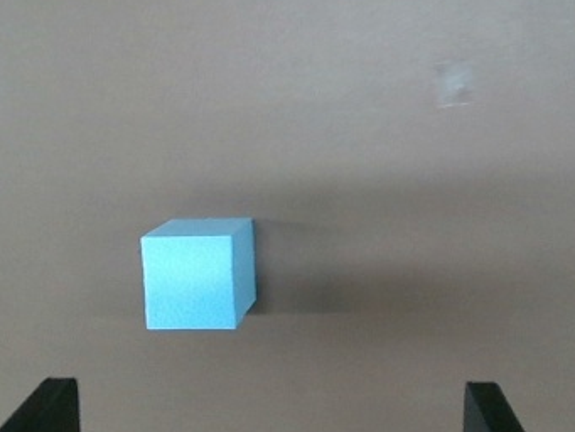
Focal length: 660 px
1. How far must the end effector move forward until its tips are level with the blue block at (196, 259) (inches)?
Estimated 9.5 in.
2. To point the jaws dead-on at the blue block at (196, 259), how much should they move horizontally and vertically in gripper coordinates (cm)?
It's 6.4 cm to the left and 2.9 cm down in the gripper's frame.
